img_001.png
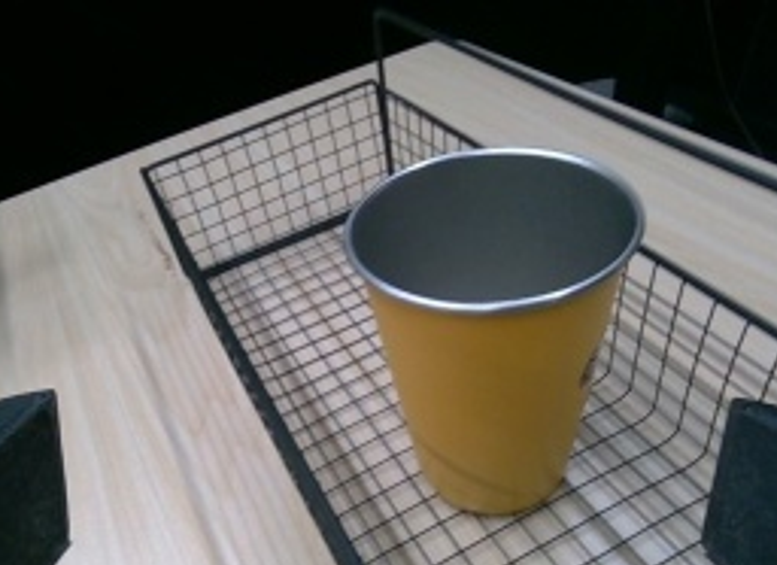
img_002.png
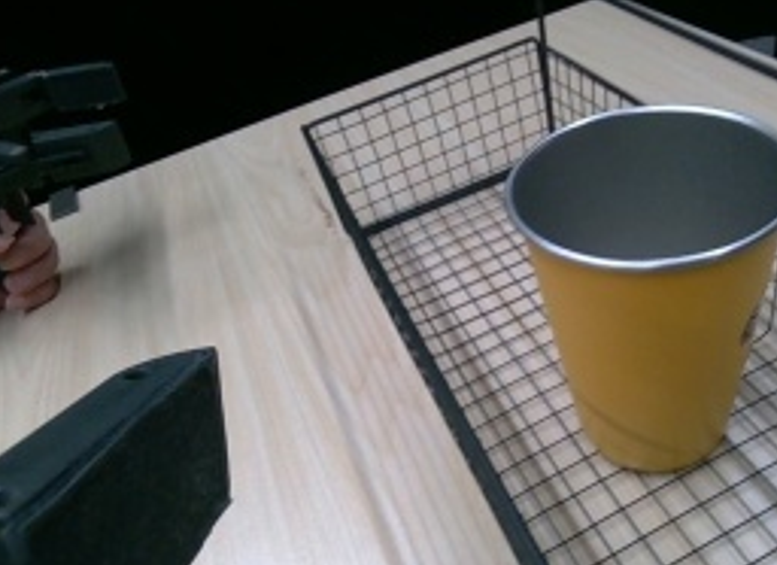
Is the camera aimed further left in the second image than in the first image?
Yes.
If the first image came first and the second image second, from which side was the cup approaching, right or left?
Left.
